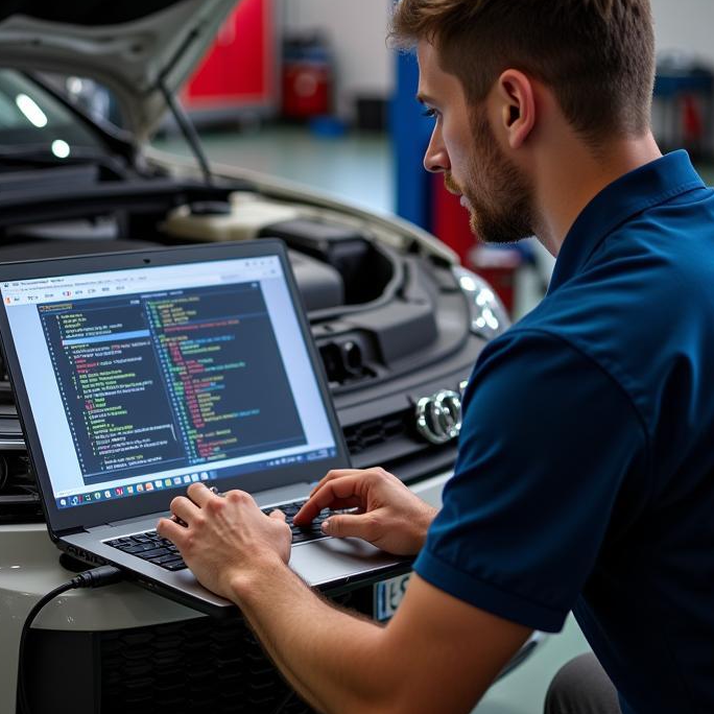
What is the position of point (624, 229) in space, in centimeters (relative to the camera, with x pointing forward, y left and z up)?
(128, -26, 12)

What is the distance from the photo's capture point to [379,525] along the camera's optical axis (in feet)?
5.49

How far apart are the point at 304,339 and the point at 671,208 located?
944 mm

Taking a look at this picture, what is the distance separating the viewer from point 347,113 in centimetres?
1410

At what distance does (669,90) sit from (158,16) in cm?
847

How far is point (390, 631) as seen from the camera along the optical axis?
1.25 m

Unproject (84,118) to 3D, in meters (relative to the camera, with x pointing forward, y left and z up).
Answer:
(3.47, 0.71, 0.62)

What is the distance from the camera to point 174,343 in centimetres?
202

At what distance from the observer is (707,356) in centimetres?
118

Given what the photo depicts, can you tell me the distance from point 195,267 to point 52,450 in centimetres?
40

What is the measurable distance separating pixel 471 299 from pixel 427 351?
0.32 metres

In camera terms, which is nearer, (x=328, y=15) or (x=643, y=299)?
(x=643, y=299)

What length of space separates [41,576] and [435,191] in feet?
12.2

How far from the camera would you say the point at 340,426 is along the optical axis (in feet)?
7.01

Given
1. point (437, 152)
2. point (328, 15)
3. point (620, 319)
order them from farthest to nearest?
point (328, 15) → point (437, 152) → point (620, 319)

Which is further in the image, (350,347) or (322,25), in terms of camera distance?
(322,25)

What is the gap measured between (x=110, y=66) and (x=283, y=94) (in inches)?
438

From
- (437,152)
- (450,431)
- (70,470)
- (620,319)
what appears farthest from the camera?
(450,431)

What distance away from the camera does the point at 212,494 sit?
5.26ft

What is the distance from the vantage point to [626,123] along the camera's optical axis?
51.1 inches

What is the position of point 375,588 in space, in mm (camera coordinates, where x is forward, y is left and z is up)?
(2113, -29, -362)

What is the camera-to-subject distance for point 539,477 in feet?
3.78

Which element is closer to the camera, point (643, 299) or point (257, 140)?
point (643, 299)
